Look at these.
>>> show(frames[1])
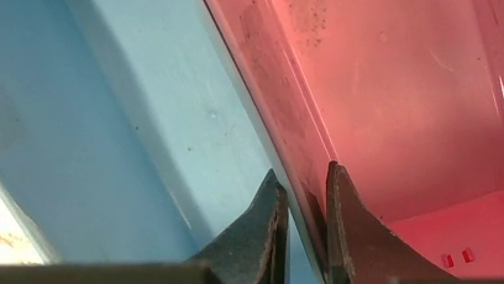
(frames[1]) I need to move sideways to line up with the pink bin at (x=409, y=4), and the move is 3 centimeters right.
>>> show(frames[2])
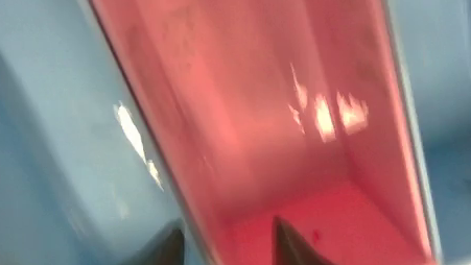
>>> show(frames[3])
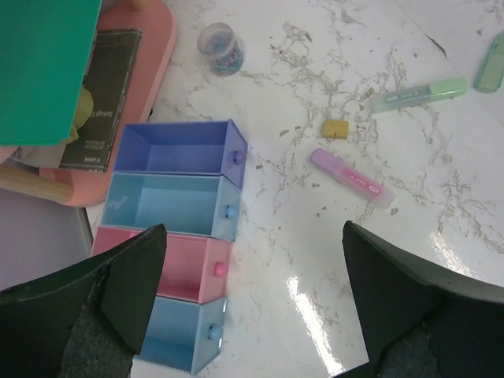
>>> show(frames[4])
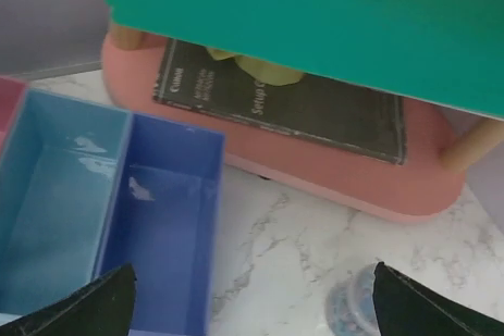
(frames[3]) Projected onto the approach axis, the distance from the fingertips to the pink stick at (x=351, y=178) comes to 18 centimeters.
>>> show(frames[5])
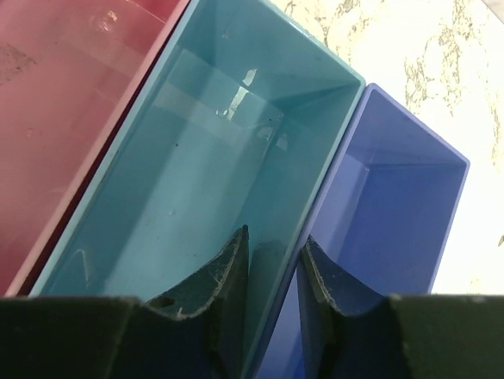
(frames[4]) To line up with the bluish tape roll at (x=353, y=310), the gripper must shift right.
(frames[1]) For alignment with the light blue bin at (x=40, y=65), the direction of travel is left.
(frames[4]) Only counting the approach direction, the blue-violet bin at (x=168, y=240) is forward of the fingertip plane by 14 centimeters.
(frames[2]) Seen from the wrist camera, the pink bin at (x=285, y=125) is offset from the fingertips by 3 centimeters right.
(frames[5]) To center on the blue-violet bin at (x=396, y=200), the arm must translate right.
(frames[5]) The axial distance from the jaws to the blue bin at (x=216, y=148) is 5 centimeters.
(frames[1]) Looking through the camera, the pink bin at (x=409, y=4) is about 17 centimeters away.
